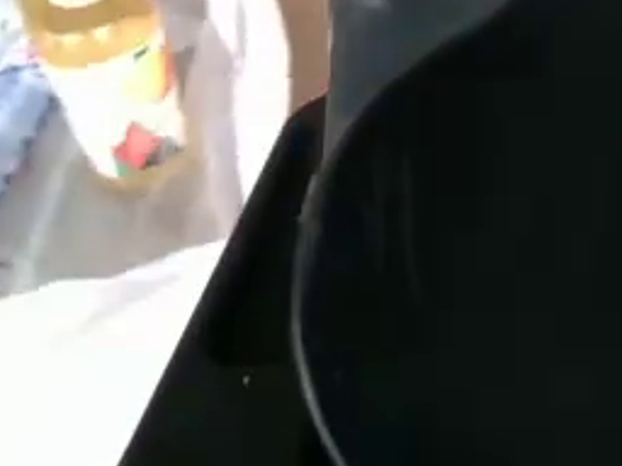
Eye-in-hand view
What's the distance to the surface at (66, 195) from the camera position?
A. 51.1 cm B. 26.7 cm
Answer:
A.
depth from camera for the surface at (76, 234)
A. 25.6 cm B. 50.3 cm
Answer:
B.
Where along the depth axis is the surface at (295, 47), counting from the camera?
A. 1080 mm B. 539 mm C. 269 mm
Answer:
B.
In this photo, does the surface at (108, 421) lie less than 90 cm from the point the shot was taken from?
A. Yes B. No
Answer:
A.
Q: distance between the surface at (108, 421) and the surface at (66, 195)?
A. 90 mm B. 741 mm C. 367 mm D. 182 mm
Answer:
D.
